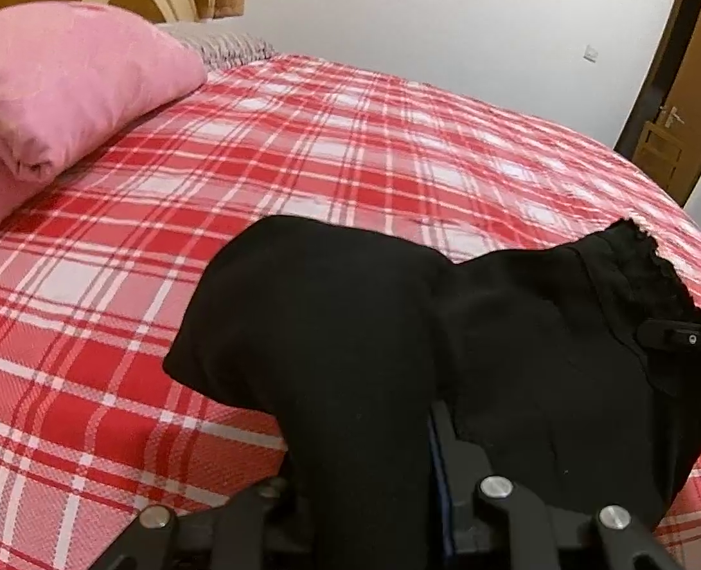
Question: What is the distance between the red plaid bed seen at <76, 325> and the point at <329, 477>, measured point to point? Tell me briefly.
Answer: approx 8.9 inches

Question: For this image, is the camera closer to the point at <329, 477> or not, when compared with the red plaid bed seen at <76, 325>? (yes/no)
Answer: Yes.

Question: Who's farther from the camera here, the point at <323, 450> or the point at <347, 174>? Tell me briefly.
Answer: Probably the point at <347, 174>.

